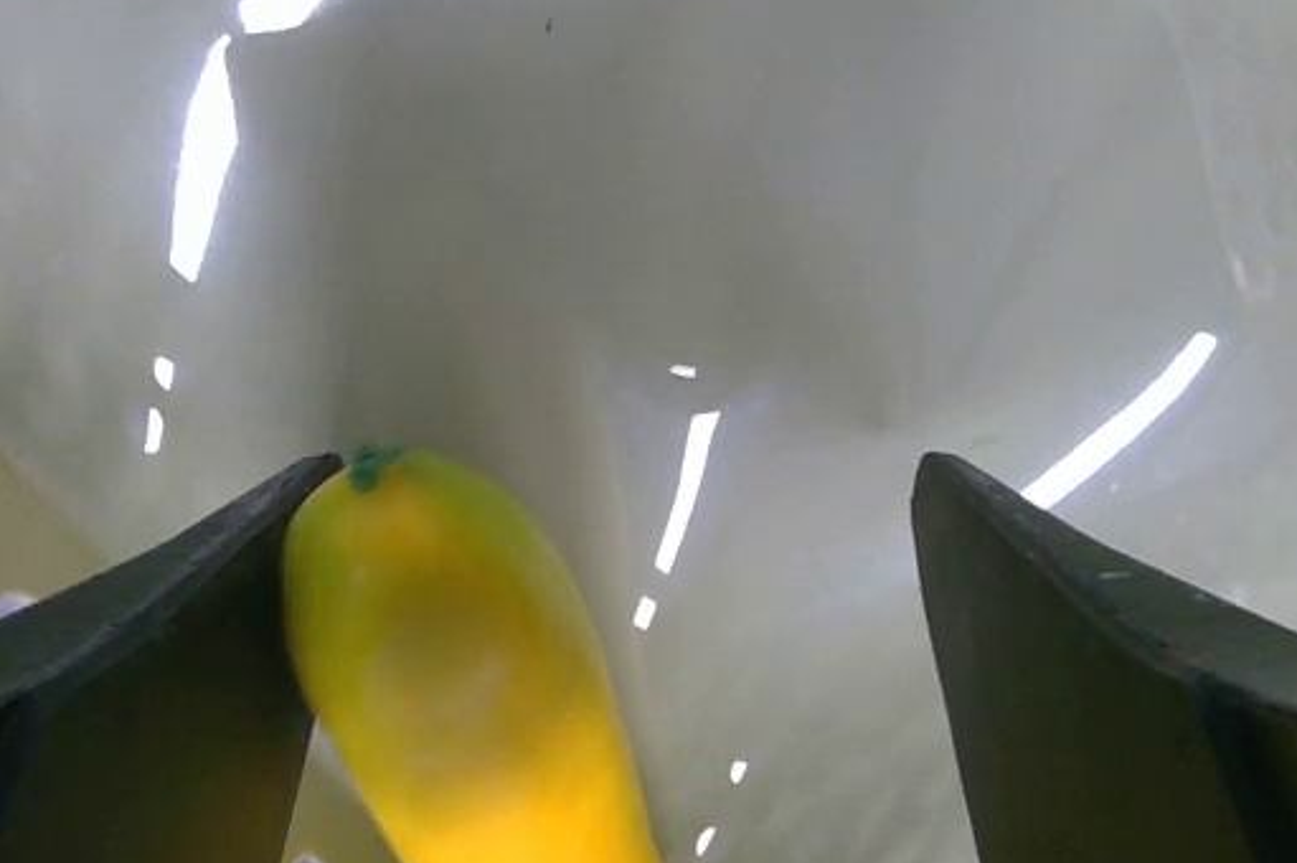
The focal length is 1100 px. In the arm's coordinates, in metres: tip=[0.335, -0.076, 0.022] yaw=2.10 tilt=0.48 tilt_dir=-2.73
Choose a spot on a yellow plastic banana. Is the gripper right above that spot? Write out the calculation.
Yellow plastic banana: at (435, 620)
Where the gripper would land: (626, 452)
Offset right in the image ≈ -0.024 m
Offset up in the image ≈ 0.001 m
Image right, in the arm's axes = (cos(yaw), sin(yaw)) = (cos(2.10), sin(2.10)) = (-0.505, 0.863)
Image up, in the arm's axes = (-sin(yaw), cos(yaw)) = (-0.863, -0.505)
Move = offset right · image right + offset up · image up = -0.024 · (-0.505, 0.863) + 0.001 · (-0.863, -0.505) = (0.011, -0.021) m
Goal = tip + move = (0.335, -0.076) + (0.011, -0.021) = (0.346, -0.097) m
Distance to move = √(0.011² + (-0.021)²) = 0.024 m
Lined up (within 0.02 m)? 0.024 ≥ 0.02, so no
